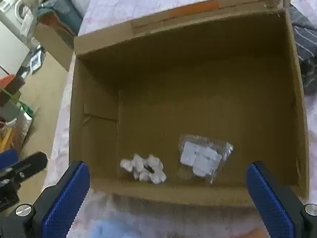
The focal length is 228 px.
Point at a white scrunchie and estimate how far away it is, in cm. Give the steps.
Pixel: (144, 168)
Endpoints: (119, 163), (164, 171)
Size in the image = sqrt((164 - 119)**2 + (171 - 163)**2) = 46 px
Actual size ~ 6.3 cm
Depth = focal length * actual size / size in the image = 228 * 6.3 / 46 = 31.2 cm
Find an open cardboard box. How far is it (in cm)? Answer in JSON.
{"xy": [97, 106], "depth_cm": 33.6}
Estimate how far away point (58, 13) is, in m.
0.534
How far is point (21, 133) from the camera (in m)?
1.392
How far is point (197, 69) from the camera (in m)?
0.328
